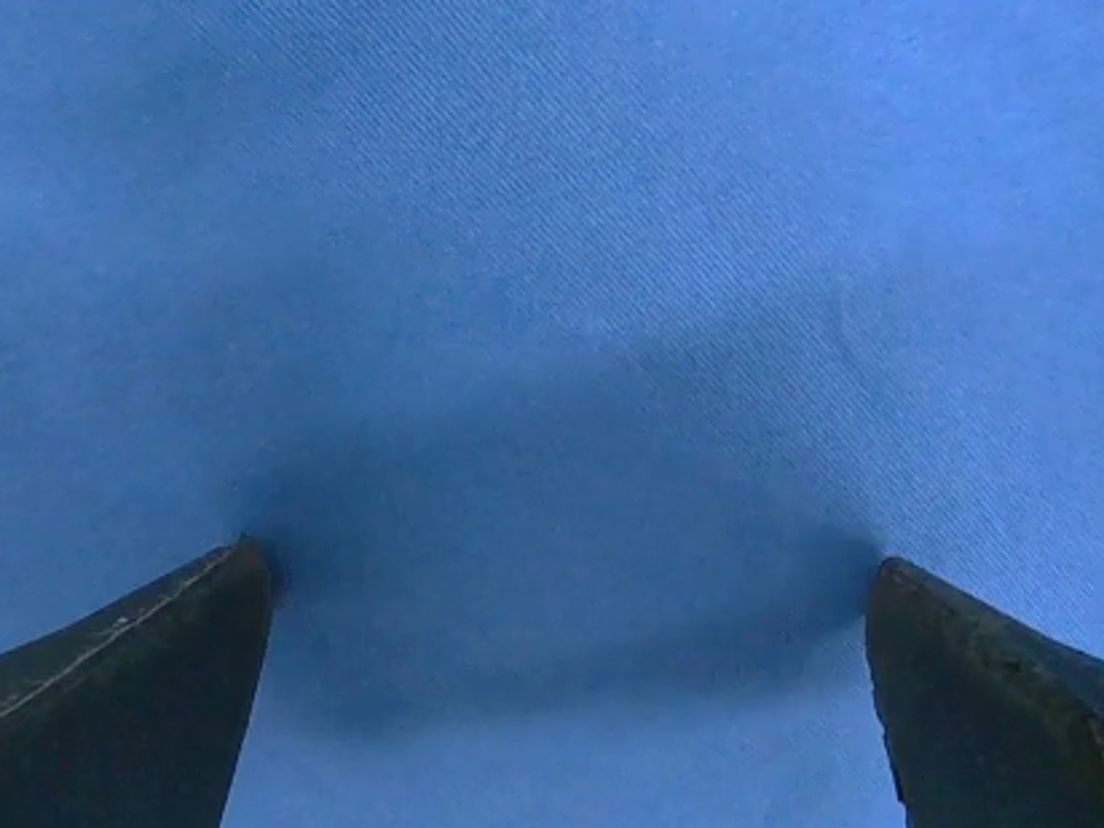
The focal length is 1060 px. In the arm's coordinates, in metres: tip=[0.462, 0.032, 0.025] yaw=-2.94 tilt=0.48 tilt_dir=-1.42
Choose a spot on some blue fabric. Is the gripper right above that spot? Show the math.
Blue fabric: at (620, 215)
Spot straight below the gripper: (560, 567)
Offset right in the image ≈ 0.007 m
Offset up in the image ≈ 0.051 m
Image right, in the arm's axes = (cos(yaw), sin(yaw)) = (cos(-2.94), sin(-2.94)) = (-0.980, -0.200)
Image up, in the arm's axes = (-sin(yaw), cos(yaw)) = (0.200, -0.980)
Move = offset right × image right + offset up × image up = 0.007 × (-0.980, -0.200) + 0.051 × (0.200, -0.980) = (0.003, -0.051) m
Goal = tip + move = (0.462, 0.032) + (0.003, -0.051) = (0.465, -0.019) m
Length of the move = √(0.003² + (-0.051)²) = 0.051 m
Lined up (within 0.02 m)? 0.051 ≥ 0.02, so no
